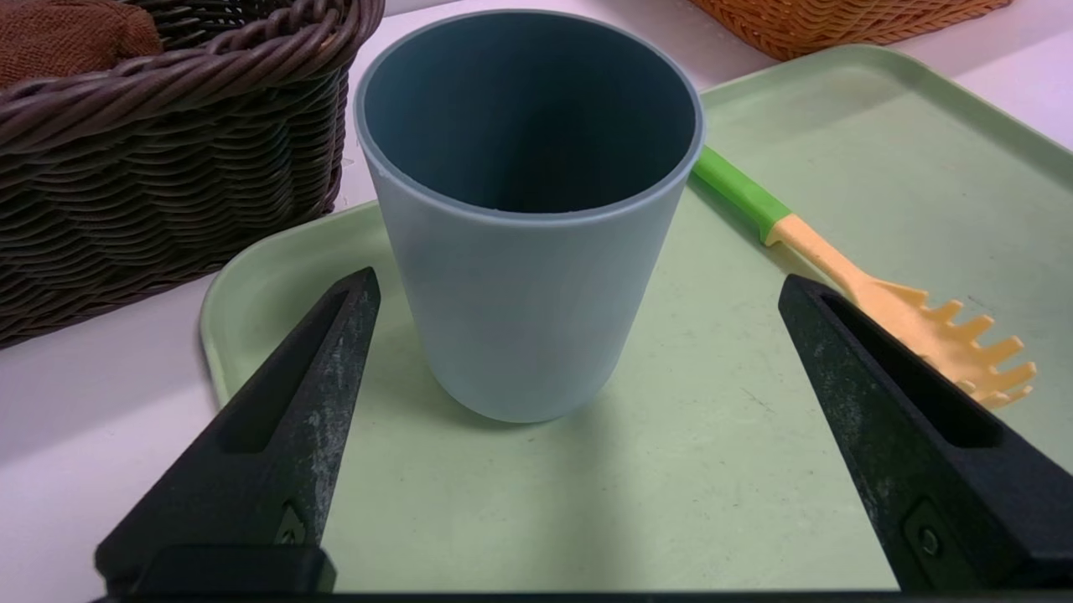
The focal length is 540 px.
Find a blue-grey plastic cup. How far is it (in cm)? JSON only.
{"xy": [531, 115], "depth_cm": 14.6}
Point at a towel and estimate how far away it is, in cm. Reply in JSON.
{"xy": [64, 36], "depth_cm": 17.5}
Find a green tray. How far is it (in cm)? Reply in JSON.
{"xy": [680, 488], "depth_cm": 16.9}
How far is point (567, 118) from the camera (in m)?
0.145
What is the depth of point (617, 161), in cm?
14.3
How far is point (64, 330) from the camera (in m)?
0.196
